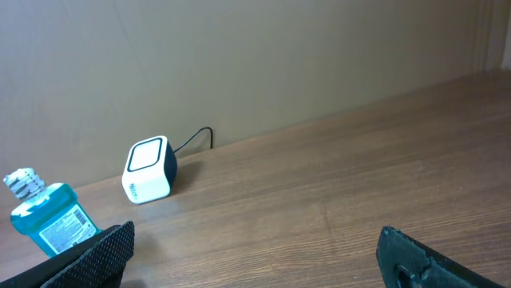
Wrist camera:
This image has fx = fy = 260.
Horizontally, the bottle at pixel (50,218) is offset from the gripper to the left.
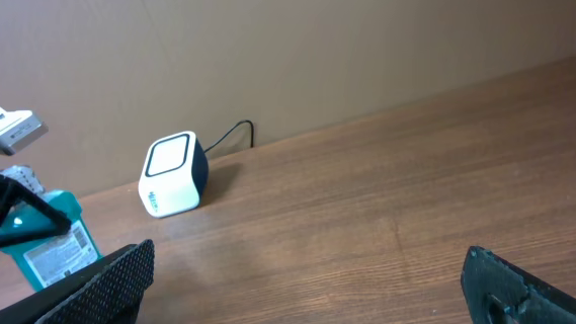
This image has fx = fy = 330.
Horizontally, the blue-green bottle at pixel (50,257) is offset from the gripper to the left.
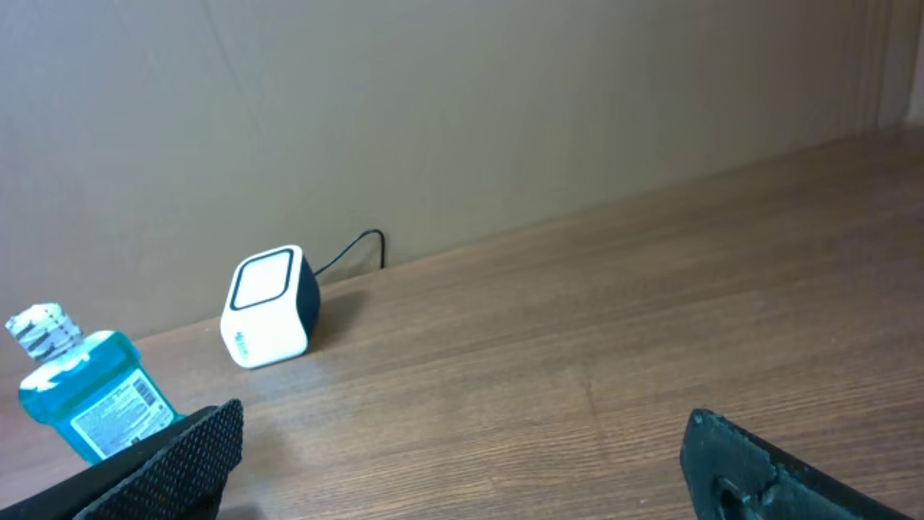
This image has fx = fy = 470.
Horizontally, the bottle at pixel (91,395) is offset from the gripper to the left.
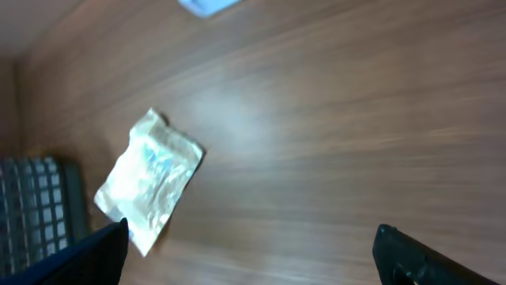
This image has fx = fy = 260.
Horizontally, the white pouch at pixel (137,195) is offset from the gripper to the left.
